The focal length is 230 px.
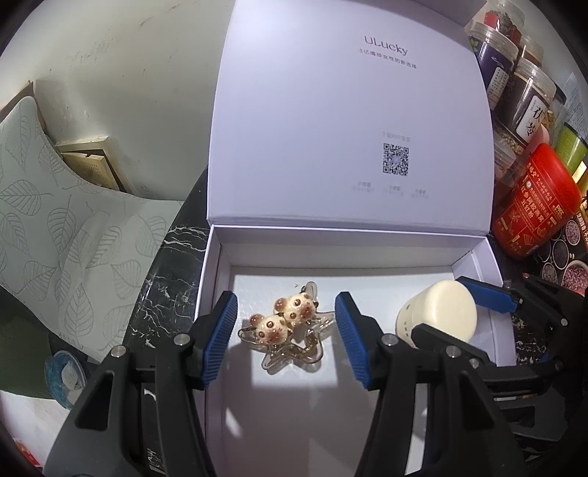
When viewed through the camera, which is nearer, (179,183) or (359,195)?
(359,195)

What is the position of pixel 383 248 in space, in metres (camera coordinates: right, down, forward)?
(0.070, 0.010, 0.152)

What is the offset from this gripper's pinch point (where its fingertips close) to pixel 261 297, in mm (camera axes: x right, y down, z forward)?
(-19, 11, 32)

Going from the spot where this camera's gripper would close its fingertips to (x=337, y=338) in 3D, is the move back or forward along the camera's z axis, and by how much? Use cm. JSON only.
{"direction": "forward", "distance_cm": 1.9}

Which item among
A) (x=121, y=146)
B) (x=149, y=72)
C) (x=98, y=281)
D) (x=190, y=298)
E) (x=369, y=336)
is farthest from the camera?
(x=121, y=146)

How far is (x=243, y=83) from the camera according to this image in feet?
0.368

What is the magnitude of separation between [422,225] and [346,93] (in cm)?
10.0

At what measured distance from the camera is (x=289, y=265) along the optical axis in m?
0.172

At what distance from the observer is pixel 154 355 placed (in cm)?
6.4

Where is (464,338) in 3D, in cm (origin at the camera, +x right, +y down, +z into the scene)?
(11.9, 6.9, 10.4)

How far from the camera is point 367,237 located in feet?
0.455

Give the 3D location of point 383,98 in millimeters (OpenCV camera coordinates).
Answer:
(62, -87, 116)

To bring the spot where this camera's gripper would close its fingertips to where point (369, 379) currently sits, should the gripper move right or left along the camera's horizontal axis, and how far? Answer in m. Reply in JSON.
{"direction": "right", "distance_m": 0.027}

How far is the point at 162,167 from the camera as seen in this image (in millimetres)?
512

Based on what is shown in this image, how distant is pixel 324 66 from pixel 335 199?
87 millimetres

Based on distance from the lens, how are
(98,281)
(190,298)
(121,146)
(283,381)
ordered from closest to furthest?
(283,381)
(190,298)
(98,281)
(121,146)

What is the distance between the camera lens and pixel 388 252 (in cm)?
15.7

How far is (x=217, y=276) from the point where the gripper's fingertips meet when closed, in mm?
45

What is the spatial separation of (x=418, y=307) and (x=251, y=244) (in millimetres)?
121

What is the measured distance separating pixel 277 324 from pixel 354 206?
8.1cm

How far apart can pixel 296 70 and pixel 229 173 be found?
77mm

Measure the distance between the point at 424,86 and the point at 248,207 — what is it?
0.152m

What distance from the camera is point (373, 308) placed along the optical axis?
6.41 inches

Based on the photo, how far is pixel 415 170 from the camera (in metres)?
0.125

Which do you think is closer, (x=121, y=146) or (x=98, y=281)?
(x=98, y=281)

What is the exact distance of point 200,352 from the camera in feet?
0.224

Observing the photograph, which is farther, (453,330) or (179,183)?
(179,183)
